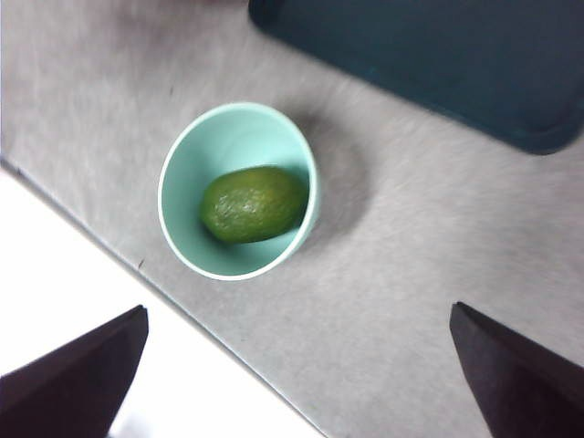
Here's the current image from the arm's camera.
Figure out whether the bowl at (x=203, y=153) or the point at (x=65, y=96) is nearer the camera.
bowl at (x=203, y=153)
What's the z-distance of the point at (x=484, y=409) from the camera (cm)?
10.4
i need the depth for the point at (x=353, y=168)
(in cm)
30.3
What distance separates the point at (x=437, y=232) from the bowl at (x=203, y=153) (cm)?
18.2
What depth would a depth sensor at the camera report for the point at (x=437, y=232) (cm)?
27.6
In this picture, how far from the camera is the point at (x=499, y=80) (cm)?
27.0
In this photo, does the point at (x=306, y=419) lie less than 51cm from the point the shot was taken from?
Yes
From this vantage point, how far off is the point at (x=133, y=265) (cm)?
36.8
